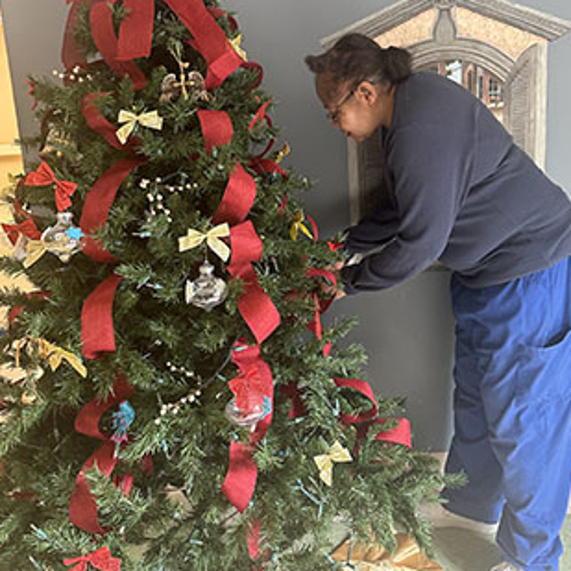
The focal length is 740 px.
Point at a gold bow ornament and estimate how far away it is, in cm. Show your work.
Location: (50, 353)
Edge pixels: (15, 344), (85, 368)
Size in the image = √((85 - 15)² + (368 - 344)²) = 74 px
Physical size ≈ 13.0 cm
Distance = focal length · physical size / size in the image = 740 · 13.0 / 74 = 130.0 cm
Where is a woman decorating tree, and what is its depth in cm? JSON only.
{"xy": [490, 294], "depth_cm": 188.8}
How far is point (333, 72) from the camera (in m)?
1.648
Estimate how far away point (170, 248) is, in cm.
129.0
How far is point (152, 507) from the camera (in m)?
1.418
